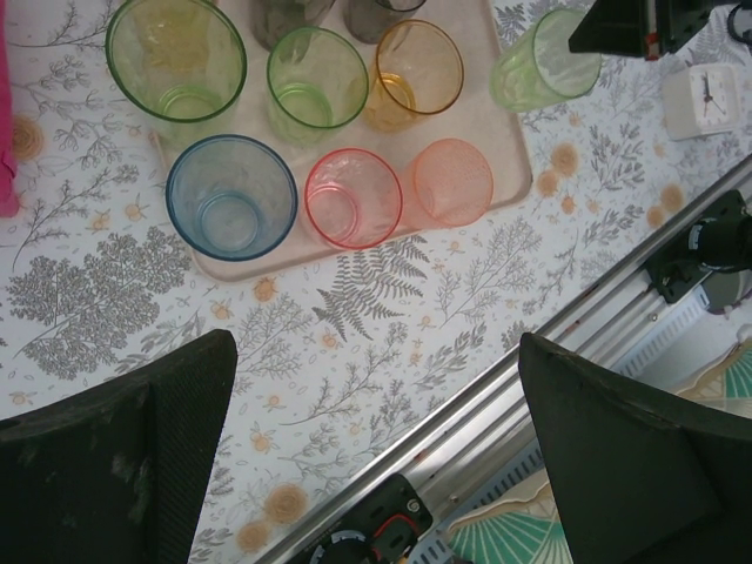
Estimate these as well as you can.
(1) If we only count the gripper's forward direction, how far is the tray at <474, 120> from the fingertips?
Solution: That'd be 15.4 in.
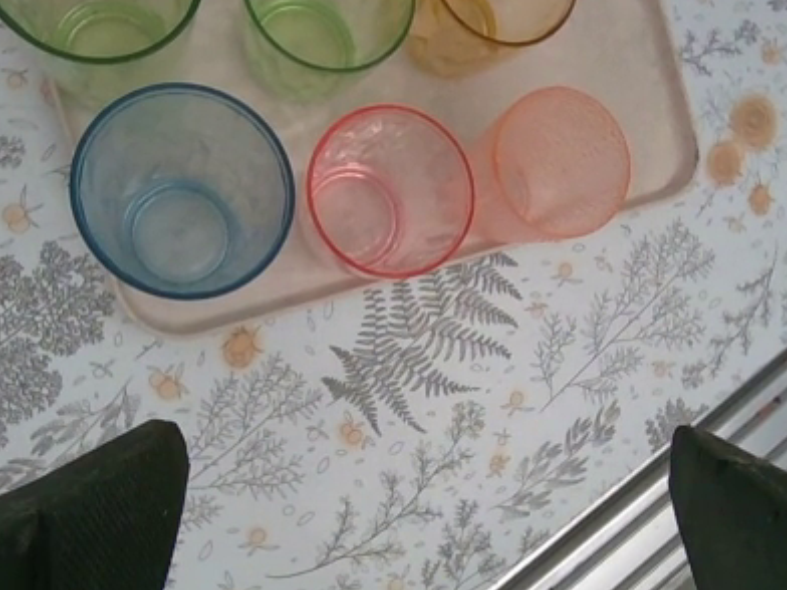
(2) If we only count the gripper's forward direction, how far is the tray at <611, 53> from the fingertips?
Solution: That'd be 15.6 in.
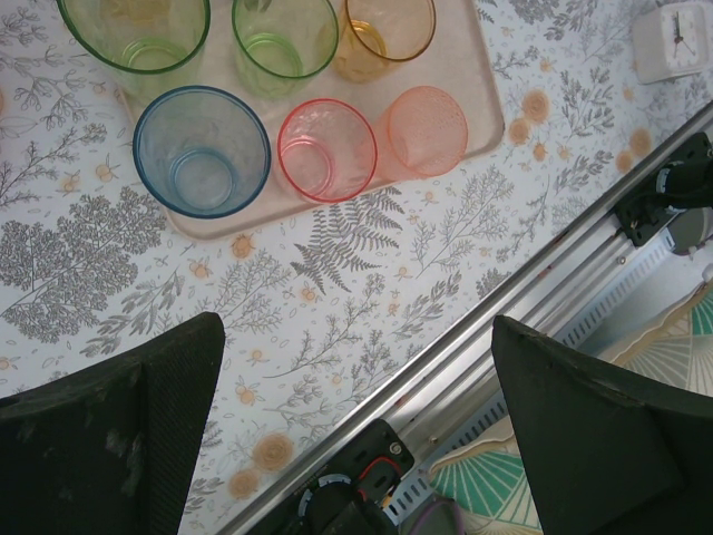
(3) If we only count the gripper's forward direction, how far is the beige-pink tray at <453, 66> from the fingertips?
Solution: That'd be 16.0 in.
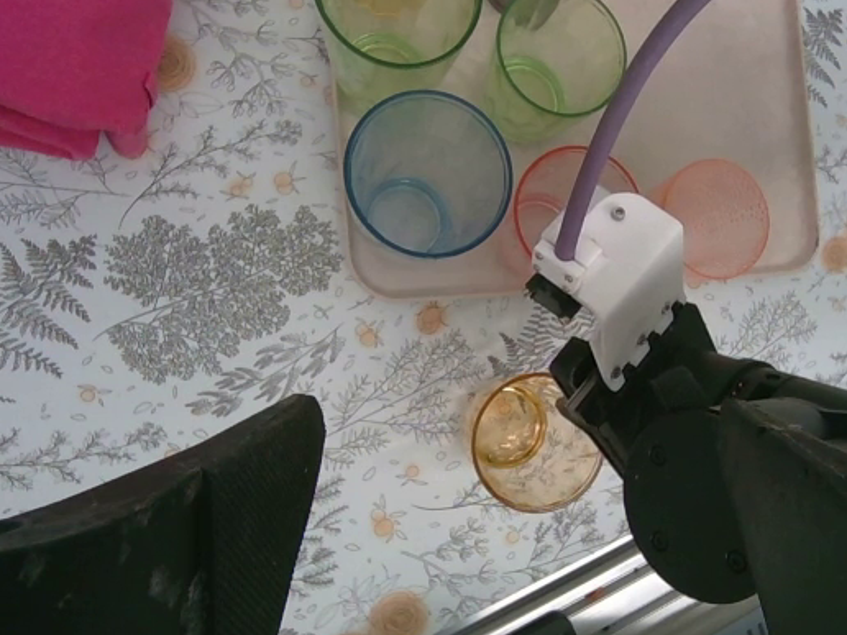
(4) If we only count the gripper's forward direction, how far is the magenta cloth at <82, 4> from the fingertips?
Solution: That'd be 10.6 in.
